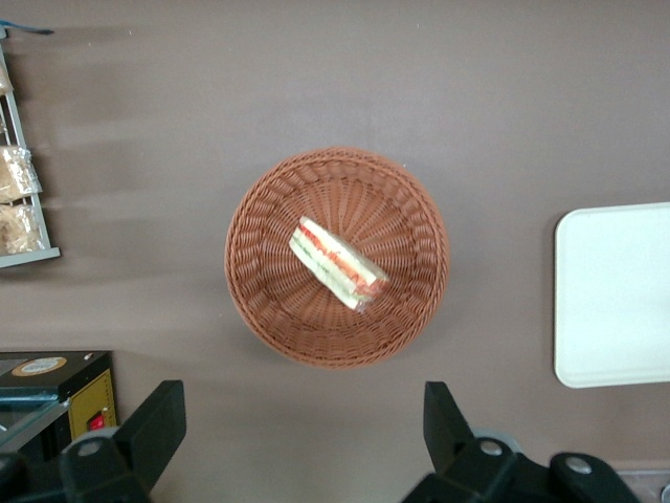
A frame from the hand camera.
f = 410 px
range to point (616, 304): 0.591 meters
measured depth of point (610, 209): 0.569 meters
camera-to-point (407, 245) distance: 0.565 meters
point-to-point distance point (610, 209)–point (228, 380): 0.609 meters
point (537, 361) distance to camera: 0.607 meters
